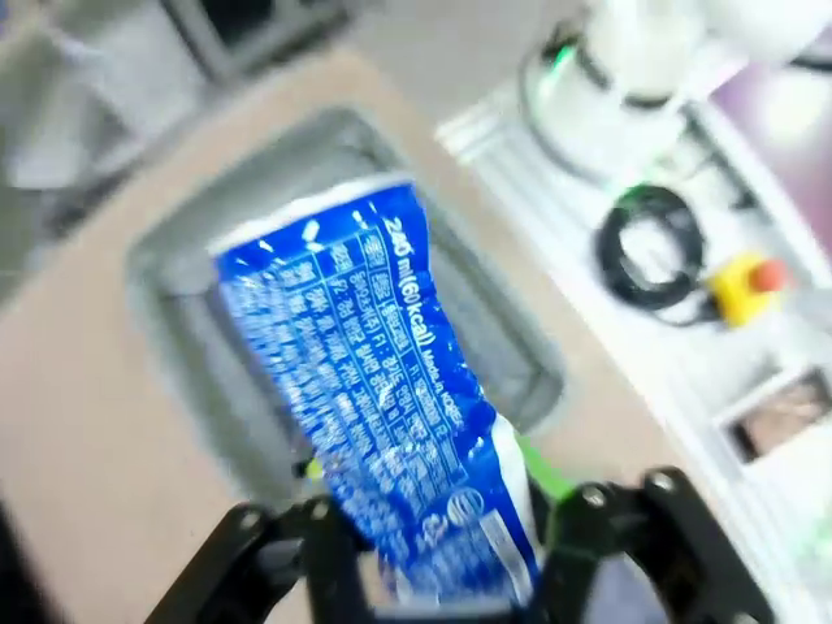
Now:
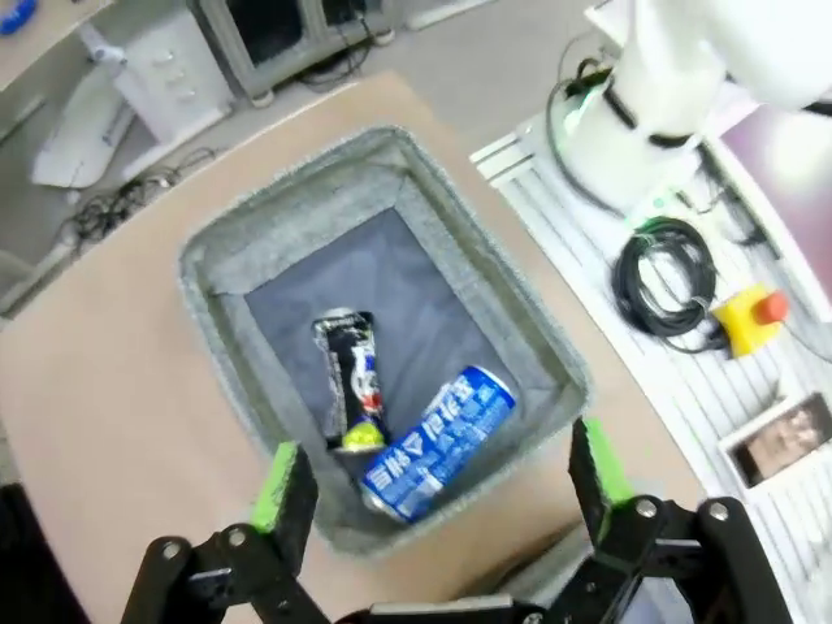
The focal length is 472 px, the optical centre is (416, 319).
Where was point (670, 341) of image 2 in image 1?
[657, 314]
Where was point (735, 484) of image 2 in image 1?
[731, 462]
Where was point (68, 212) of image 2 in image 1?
[46, 215]
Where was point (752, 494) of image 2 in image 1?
[749, 472]
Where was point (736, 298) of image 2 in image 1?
[727, 267]
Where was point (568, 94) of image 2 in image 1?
[543, 56]
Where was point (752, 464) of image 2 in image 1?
[748, 441]
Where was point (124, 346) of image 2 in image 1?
[89, 354]
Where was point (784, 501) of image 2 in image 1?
[784, 477]
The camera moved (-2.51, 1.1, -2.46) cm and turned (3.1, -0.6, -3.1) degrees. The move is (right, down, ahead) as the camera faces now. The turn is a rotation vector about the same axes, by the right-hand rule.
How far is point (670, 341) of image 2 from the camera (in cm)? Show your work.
Match in image 1: (657, 314)
Lens distortion: too large to triangulate
Depth by eye ≈ 54.4 cm
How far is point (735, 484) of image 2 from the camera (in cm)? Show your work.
Match in image 1: (731, 462)
Lens distortion: too large to triangulate
Depth by eye ≈ 49.7 cm
